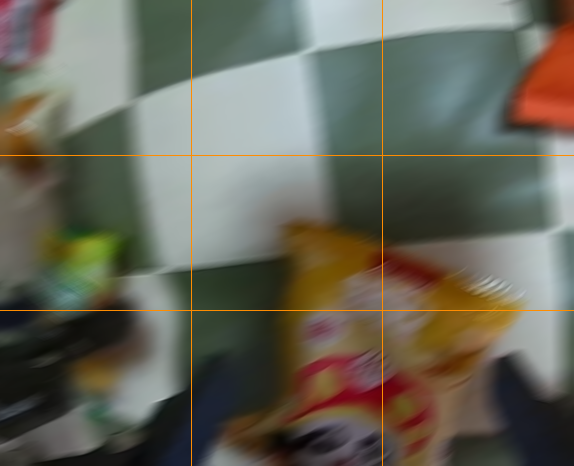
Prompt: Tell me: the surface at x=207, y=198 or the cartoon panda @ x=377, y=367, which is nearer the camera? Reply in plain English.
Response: It looks like the cartoon panda @ x=377, y=367 is nearer.

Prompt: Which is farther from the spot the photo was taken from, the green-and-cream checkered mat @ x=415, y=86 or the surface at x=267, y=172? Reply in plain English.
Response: The surface at x=267, y=172, I'd say.

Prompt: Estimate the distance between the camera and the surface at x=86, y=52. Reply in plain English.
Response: Roughly 16.4 cm from the viewpoint.

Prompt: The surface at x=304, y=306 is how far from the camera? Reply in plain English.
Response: Maybe 12.3 cm.

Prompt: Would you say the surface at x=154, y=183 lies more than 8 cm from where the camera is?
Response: yes

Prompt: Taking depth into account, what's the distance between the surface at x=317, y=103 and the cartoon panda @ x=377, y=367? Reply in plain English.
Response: The distance is about 9.0 cm.

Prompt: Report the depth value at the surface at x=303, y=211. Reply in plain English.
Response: Approximately 14.1 cm.

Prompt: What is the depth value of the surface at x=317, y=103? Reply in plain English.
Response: About 13.4 cm.

